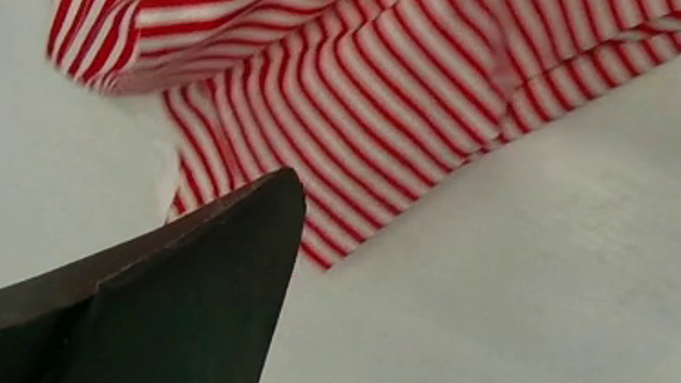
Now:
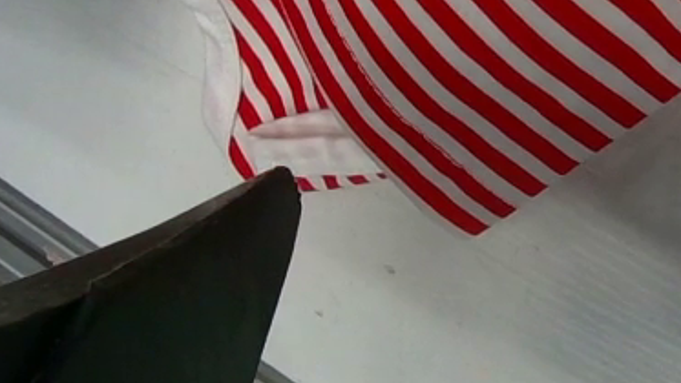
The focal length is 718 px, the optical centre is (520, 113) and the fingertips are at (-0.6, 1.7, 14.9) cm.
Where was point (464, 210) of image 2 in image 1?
[320, 253]
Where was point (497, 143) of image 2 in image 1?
[338, 210]
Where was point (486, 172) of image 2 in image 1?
[332, 230]
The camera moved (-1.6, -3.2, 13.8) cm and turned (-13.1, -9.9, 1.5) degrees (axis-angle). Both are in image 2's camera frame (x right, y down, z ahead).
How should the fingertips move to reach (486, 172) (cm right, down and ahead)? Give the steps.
Match in image 1: (332, 230)
Lens distortion: small
Corrected for the turn = (332, 230) rotated by (13.1, 9.9, -1.5) degrees = (463, 66)
Parallax in y = 66 - 172 = -106 px
Pixels from centre = 66 - 113 = -47 px
Depth = (focal length * move down - pixels from centre * move ahead) / parallax = (718 * (-3.2) - (-47) * 13.8) / (-106) = (-2297.6 - (-648.6)) / (-106) = -1649 / (-106) = 15.6 cm
Right of the camera = (x - centre x) * depth / focal length = (486 - 520) * 15.6 / 718 = -0.7 cm
Down from the camera = (y - centre y) * depth / focal length = (172 - 113) * 15.6 / 718 = 1.3 cm
From the fingertips = (right, down, depth) - fingertips = (-0.7, 1.3, 15.6) - (-0.6, 1.7, 14.9) = (-0.1, -0.4, 0.7) cm
Between the fingers? maybe
